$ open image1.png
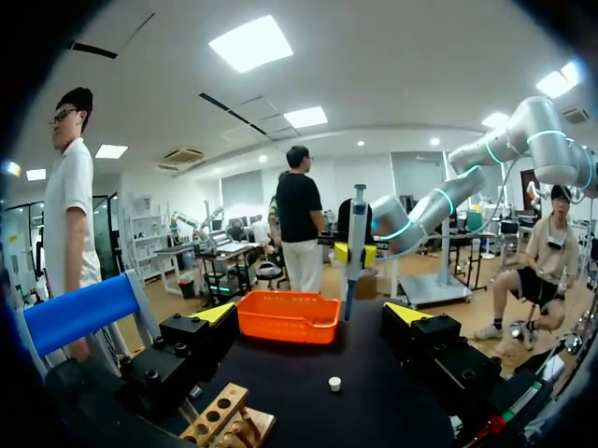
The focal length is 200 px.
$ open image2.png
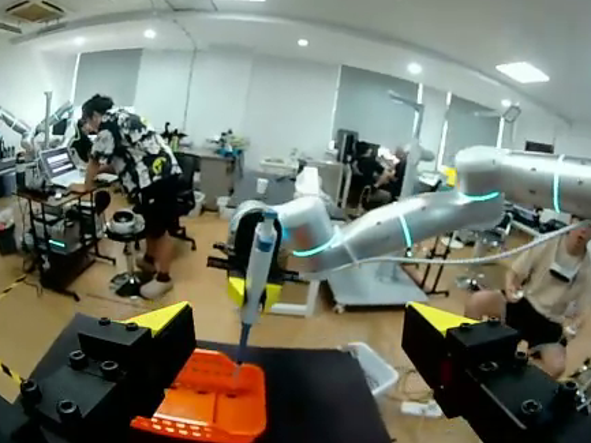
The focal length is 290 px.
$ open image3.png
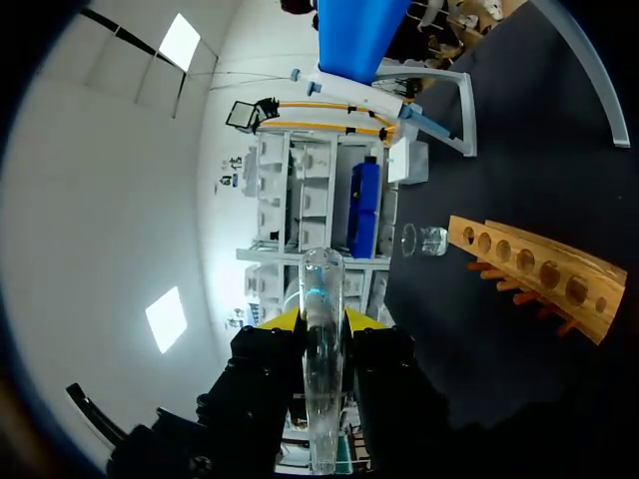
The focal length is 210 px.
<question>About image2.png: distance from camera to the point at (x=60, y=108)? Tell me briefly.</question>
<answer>2.21m, roughly.</answer>
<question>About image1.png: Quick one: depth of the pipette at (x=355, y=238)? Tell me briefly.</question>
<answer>0.28m or so.</answer>
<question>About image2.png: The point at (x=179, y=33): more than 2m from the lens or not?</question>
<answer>yes</answer>
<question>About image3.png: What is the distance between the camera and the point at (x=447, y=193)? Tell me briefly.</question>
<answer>The depth is 0.37m.</answer>
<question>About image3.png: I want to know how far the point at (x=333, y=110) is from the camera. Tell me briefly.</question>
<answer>Maybe 2.09m.</answer>
